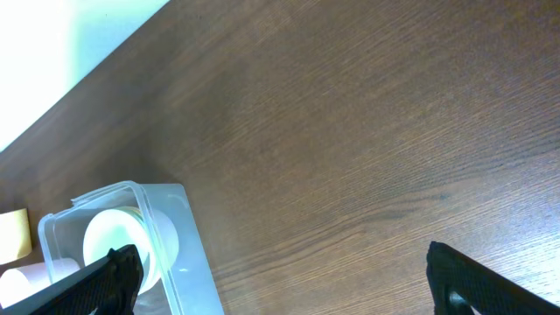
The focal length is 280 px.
[INFO] distance camera to the spot at pixel (141, 241): 35.7 cm
[INFO] the spot at pixel (325, 76) camera depth: 35.0 cm
[INFO] closest to lens, the spot at pixel (425, 25) or the spot at pixel (260, 236): the spot at pixel (425, 25)
[INFO] range to the spot at pixel (265, 66): 37.7 cm
[INFO] camera range to the spot at pixel (339, 186): 34.4 cm
[INFO] the spot at pixel (425, 25) ↔ the spot at pixel (325, 76) distance: 12.1 cm
